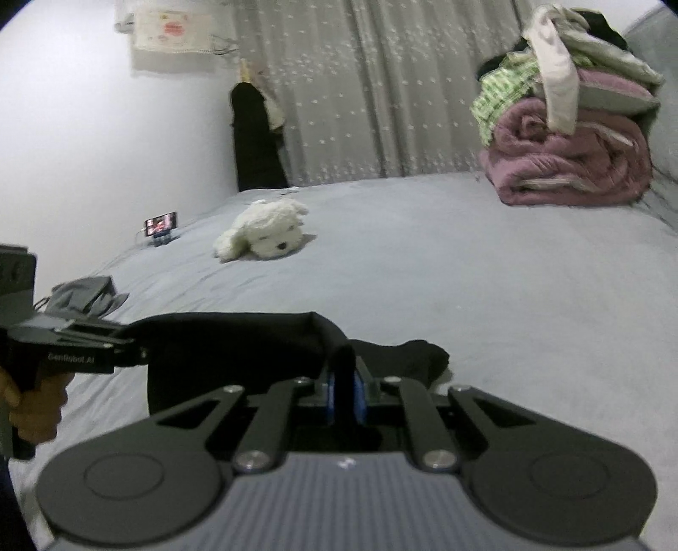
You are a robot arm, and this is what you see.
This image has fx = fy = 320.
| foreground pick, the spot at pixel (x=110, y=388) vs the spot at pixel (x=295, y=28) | spot at pixel (x=110, y=388) |
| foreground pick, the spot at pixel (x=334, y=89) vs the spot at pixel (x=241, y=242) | spot at pixel (x=241, y=242) |
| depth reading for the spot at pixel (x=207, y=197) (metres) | 2.33 |
